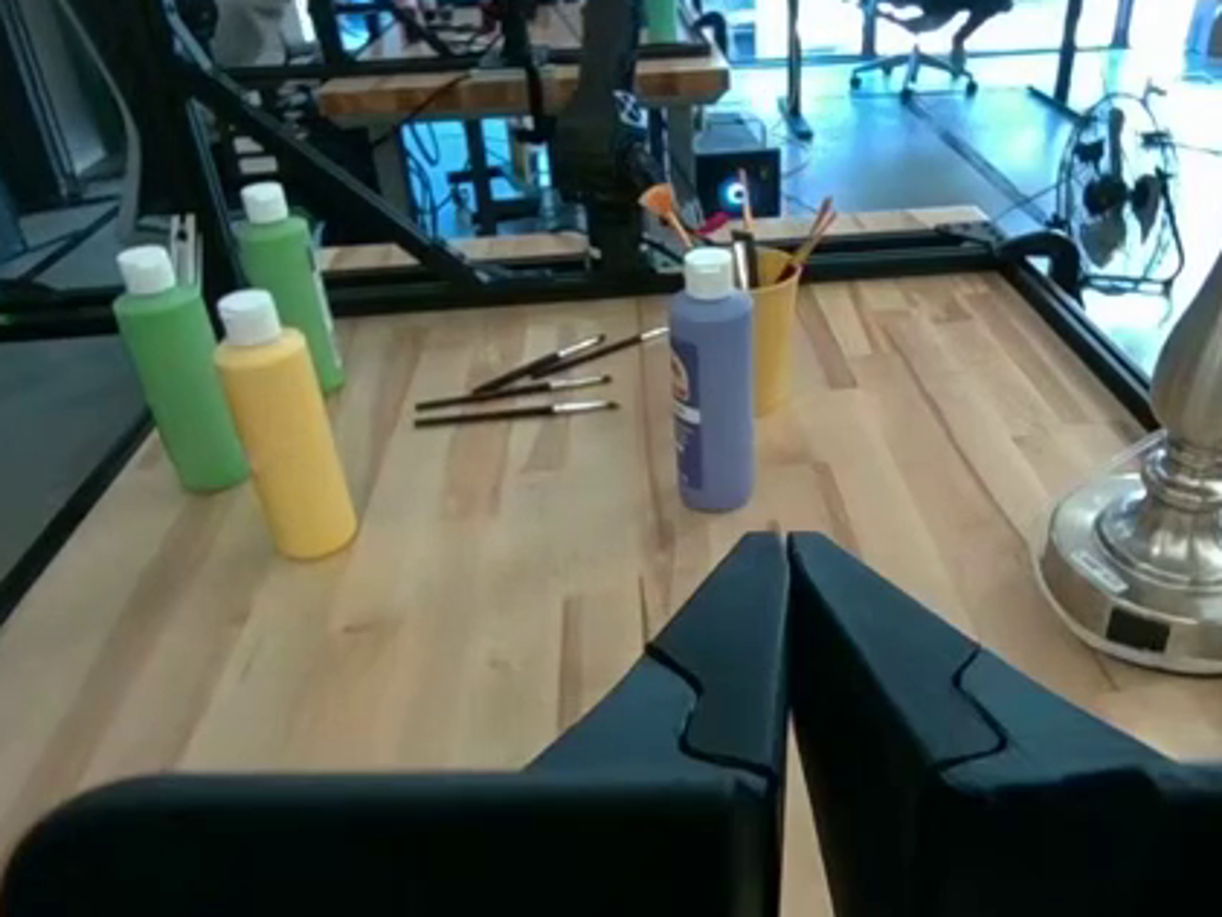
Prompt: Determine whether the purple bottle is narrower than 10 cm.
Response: Yes.

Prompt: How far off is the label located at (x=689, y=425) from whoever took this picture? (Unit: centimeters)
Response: 57.0 cm.

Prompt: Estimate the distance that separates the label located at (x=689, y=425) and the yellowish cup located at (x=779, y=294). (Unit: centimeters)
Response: 12.4 cm.

